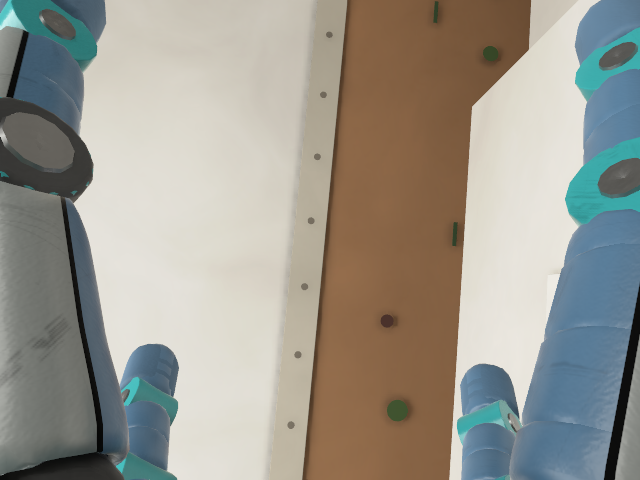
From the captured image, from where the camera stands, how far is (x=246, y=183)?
1.437 meters

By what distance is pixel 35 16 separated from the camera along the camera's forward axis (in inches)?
2.97

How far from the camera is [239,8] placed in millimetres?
1494

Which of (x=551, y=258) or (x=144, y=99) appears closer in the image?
(x=551, y=258)

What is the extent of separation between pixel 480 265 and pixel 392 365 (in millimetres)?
570

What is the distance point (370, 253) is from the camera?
1.441m

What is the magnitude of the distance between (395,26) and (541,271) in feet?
3.523

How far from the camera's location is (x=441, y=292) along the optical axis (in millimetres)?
1444

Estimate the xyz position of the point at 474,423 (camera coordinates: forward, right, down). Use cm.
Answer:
(13.6, 4.2, 5.0)

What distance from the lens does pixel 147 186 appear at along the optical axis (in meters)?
1.415

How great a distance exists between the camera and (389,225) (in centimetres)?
145.4

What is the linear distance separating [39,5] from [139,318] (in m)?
1.395

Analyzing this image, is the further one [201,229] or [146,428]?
[201,229]

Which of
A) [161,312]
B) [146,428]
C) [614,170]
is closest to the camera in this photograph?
[614,170]

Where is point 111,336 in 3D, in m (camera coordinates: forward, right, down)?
(1.362, -0.569, 0.263)

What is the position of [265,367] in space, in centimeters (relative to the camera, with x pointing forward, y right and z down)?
(138.3, -15.1, 35.3)

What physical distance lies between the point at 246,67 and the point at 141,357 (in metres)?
1.444

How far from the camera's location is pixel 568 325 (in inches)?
2.11

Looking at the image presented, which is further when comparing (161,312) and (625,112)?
(161,312)

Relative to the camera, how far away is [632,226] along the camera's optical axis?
2.18 inches

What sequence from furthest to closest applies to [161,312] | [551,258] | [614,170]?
[161,312] > [551,258] > [614,170]

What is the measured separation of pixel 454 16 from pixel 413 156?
46.8cm

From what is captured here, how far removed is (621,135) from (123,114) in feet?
5.032
